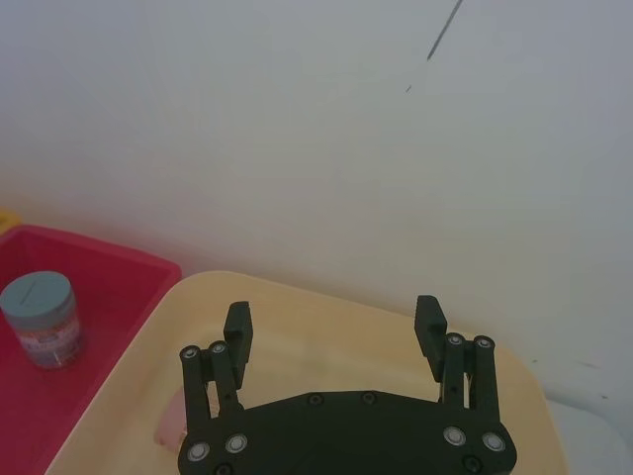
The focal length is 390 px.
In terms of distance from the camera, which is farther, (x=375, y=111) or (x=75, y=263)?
(x=75, y=263)

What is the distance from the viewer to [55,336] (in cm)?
32.2

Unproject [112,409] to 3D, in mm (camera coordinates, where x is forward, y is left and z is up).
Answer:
(287, 153, -128)

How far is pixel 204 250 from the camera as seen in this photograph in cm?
42.3

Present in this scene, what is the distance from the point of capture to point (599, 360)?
0.393 meters

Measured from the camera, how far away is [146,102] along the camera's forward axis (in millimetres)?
334

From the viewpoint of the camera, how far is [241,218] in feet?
1.266

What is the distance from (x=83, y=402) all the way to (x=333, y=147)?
26.2cm

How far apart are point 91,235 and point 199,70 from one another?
252 millimetres

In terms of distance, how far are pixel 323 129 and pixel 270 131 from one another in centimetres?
4.6

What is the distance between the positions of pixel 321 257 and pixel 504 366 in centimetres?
20.2

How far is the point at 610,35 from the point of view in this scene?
24.2cm

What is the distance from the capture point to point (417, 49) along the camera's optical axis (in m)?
0.266

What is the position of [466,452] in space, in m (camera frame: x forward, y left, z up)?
(0.097, -0.037, -0.054)

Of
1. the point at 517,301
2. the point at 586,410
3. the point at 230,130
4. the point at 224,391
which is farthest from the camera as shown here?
the point at 586,410

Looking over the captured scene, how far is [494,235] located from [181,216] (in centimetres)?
30.3

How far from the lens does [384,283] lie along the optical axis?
1.288 ft

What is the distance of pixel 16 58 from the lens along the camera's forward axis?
336mm

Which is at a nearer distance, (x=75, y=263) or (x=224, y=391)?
(x=224, y=391)

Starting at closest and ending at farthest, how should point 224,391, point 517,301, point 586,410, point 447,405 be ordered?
point 447,405 → point 224,391 → point 517,301 → point 586,410

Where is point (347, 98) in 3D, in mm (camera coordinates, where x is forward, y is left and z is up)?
(296, -22, 106)

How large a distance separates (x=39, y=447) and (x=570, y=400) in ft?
1.706

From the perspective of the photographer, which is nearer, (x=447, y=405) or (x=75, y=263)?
(x=447, y=405)
